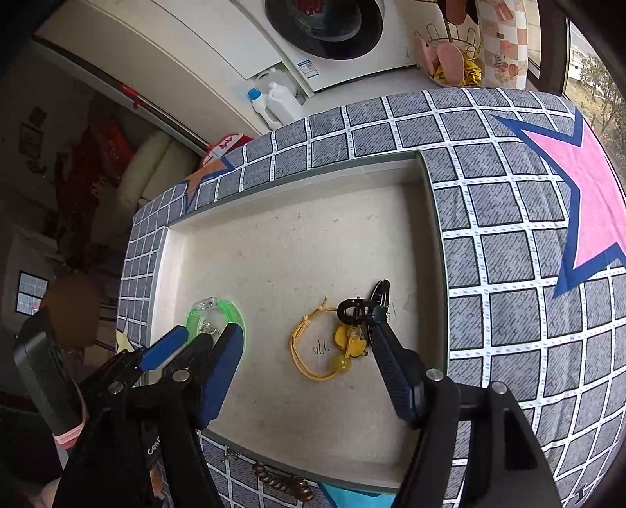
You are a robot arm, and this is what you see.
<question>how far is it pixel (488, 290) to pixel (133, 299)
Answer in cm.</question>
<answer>48.9 cm.</answer>
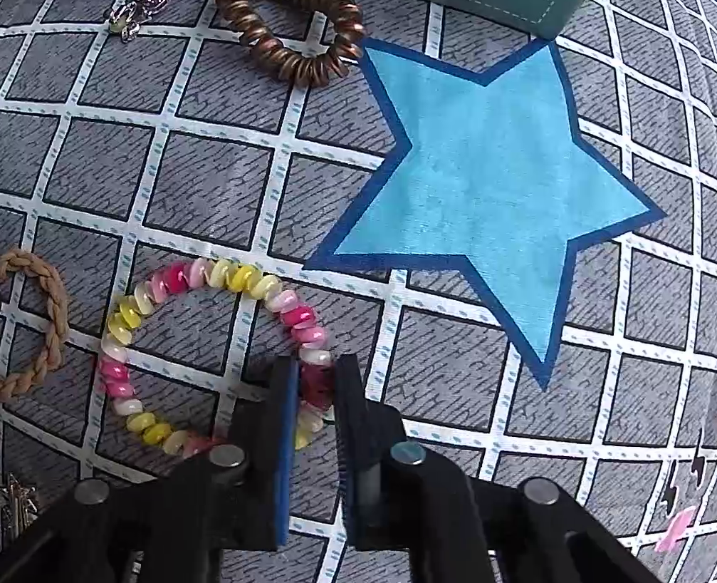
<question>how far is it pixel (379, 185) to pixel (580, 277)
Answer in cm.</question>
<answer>7.3 cm.</answer>
